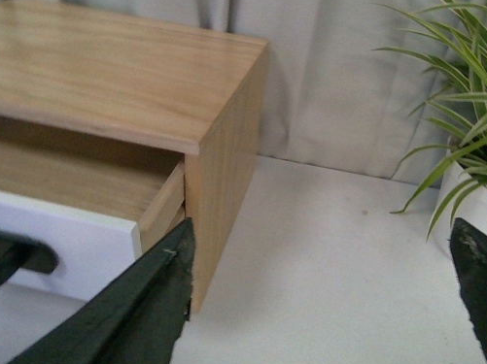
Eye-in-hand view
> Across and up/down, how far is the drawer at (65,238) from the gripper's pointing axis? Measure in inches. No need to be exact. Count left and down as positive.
(6, 4)
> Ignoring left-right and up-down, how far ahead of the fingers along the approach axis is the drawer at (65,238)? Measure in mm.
94
